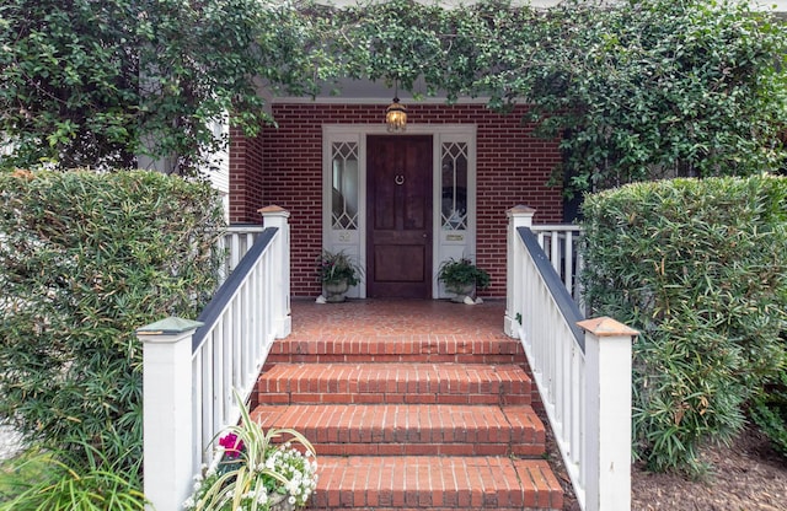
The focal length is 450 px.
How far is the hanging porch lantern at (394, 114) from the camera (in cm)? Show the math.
Edge pixels: (396, 97), (395, 132)
True size ≈ 38.2 cm
Apparent size = √((396 − 395)² + (132 − 97)²) = 35 px
Depth = focal length × true size ÷ apparent size = 450 × 38.2 ÷ 35 = 491.1 cm
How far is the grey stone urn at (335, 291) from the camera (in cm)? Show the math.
Edge pixels: (322, 289), (349, 289)
True size ≈ 33.5 cm
Apparent size = 349 − 322 = 27 px
Depth = focal length × true size ÷ apparent size = 450 × 33.5 ÷ 27 = 558.3 cm
